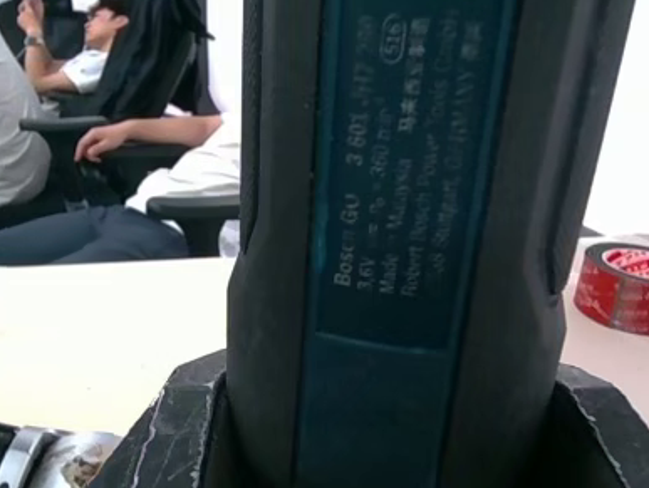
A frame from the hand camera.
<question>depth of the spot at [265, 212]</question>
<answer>6.2 centimetres</answer>
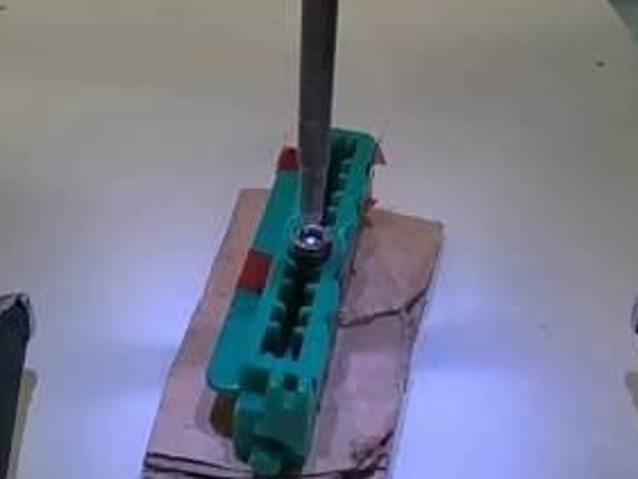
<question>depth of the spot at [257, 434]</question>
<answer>9.3 centimetres</answer>
